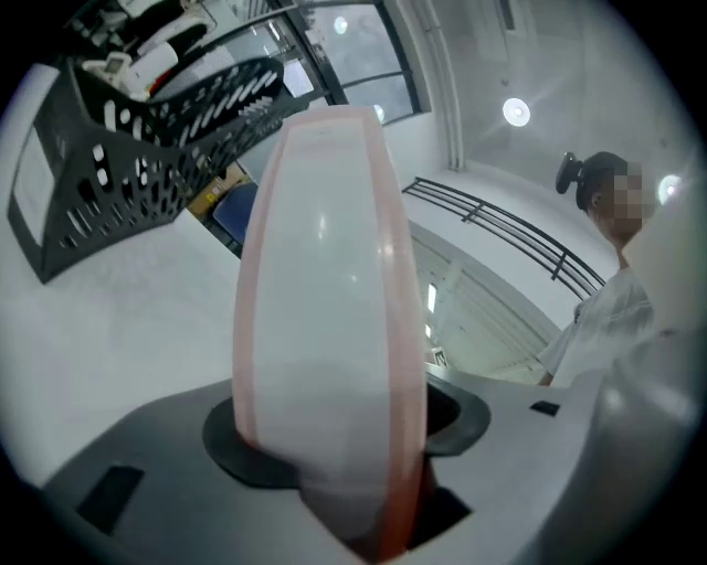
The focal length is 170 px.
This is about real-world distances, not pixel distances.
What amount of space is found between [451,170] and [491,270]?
3.27 meters

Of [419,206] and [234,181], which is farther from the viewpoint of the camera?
[419,206]

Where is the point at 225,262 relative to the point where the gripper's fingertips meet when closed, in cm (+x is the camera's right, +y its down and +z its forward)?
(-28.1, -10.3, 21.3)

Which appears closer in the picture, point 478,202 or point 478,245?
point 478,245

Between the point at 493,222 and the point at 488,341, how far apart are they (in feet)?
8.16

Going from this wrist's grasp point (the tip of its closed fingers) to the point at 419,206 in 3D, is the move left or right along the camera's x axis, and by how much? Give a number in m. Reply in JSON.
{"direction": "right", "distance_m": 1.252}

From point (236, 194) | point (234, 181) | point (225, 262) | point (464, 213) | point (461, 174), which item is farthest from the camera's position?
point (461, 174)

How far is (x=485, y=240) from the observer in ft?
6.23

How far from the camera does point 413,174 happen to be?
3.24m

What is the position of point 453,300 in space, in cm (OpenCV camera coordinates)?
(237.2, 37.9, 339.9)

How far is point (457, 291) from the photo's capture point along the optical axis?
3.02 meters

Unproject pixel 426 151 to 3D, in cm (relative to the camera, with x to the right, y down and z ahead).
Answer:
(176.8, -299.1, 297.1)

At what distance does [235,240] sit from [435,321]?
5.63 metres

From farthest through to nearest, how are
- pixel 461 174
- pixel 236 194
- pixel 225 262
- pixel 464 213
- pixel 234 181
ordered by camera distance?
pixel 461 174 > pixel 464 213 > pixel 234 181 > pixel 236 194 > pixel 225 262

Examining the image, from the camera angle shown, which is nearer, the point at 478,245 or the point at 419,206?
the point at 478,245

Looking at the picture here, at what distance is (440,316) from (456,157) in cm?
425.3

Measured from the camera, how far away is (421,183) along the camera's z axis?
322.4 cm

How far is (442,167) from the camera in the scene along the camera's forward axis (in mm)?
3402

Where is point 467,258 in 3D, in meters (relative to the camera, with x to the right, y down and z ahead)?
(1.587, -0.337, 1.931)

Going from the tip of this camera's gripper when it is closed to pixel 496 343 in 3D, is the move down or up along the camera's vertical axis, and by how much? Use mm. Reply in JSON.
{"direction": "down", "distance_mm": 1174}

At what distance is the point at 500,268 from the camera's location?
5.271 feet

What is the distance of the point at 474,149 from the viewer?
2625 millimetres

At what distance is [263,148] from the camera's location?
6.614ft

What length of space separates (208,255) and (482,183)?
14.788 feet

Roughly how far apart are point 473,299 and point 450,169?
328.3cm

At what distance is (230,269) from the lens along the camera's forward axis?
12.47 inches

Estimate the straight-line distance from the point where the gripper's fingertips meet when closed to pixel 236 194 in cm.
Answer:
181.5
